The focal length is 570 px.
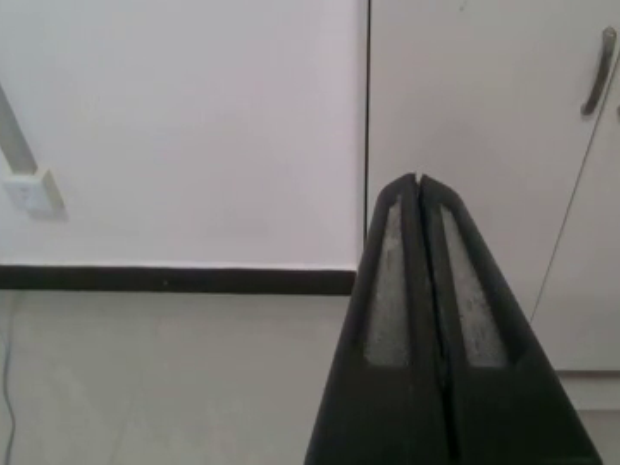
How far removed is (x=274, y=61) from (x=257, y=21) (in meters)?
0.060

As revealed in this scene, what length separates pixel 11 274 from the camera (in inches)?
46.21

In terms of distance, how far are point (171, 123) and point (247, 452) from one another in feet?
1.761

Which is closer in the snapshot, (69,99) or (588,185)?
(588,185)

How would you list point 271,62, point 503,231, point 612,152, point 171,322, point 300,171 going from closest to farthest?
point 612,152 → point 503,231 → point 271,62 → point 300,171 → point 171,322

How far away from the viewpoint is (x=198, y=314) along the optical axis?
1135 mm

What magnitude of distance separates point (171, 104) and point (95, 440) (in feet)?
1.830

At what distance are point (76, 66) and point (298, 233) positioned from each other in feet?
1.457

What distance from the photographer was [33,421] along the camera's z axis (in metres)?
1.007

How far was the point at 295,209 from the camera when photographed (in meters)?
1.007

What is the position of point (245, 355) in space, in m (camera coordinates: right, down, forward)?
(-0.116, 0.225, 1.064)

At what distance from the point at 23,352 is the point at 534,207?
94.6 centimetres

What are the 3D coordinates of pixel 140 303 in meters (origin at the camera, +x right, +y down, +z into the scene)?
(-0.330, 0.140, 1.161)

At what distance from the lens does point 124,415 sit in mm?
999

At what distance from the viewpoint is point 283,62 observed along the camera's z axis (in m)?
0.812

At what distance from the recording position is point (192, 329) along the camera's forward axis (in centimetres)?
111.1

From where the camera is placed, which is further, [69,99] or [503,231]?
[69,99]

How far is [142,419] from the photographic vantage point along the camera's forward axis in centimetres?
99.2

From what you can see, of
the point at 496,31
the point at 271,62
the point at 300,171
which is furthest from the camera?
the point at 300,171

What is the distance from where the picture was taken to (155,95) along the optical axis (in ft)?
2.849

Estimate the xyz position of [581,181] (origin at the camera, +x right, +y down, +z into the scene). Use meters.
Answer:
(0.297, -0.056, 0.592)

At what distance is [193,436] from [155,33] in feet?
2.067

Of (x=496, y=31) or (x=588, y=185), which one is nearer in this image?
(x=496, y=31)
